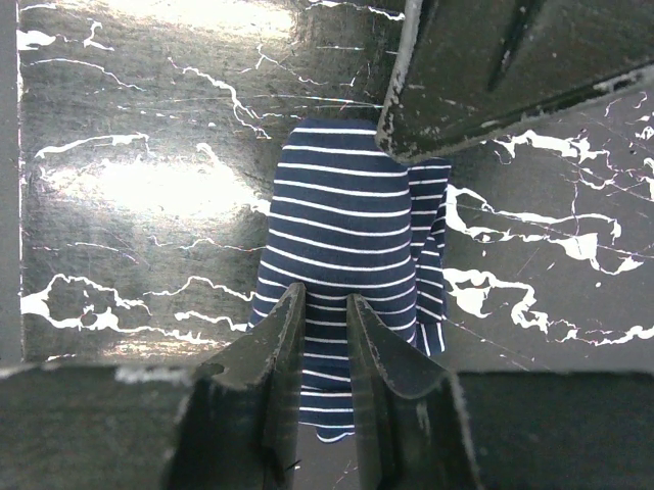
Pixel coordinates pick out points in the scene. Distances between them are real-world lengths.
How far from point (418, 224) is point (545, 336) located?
0.100 meters

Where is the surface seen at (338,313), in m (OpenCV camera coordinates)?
(0.003, 0.023, 0.144)

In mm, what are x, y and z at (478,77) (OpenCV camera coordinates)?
(31, -36, 83)

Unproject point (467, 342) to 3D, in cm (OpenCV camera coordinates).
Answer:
(6.7, 4.6, 19.7)

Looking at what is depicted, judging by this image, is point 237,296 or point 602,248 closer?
point 237,296

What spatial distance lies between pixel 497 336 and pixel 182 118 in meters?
0.177

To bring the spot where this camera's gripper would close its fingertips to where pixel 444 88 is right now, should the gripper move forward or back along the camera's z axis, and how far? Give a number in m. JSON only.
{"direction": "back", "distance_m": 0.059}

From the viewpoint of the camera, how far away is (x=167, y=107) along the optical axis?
0.530 feet

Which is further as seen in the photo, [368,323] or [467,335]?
[467,335]

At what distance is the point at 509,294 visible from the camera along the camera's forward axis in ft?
0.643

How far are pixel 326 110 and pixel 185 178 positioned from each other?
0.066 m

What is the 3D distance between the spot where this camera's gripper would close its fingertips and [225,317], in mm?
56

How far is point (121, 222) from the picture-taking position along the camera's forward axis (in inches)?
6.56

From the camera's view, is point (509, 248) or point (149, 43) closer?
point (149, 43)

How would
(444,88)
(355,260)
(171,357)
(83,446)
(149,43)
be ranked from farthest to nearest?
(171,357) → (149,43) → (355,260) → (444,88) → (83,446)

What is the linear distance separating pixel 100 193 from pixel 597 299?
24.0 cm

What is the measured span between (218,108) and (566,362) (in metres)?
0.211

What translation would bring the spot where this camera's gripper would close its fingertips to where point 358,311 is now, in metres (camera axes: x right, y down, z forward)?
(0.010, -0.001, -0.032)

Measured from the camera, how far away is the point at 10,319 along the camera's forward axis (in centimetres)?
16.8

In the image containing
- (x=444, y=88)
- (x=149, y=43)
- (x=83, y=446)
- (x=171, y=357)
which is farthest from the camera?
(x=171, y=357)

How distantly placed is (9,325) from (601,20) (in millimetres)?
220

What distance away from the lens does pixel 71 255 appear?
166mm

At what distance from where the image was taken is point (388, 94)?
0.103 meters

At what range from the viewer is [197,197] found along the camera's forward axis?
0.169 metres

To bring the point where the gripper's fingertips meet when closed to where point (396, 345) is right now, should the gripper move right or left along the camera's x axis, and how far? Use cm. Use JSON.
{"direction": "right", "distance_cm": 1.7}

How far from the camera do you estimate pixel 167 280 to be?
0.568 feet

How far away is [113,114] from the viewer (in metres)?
0.159
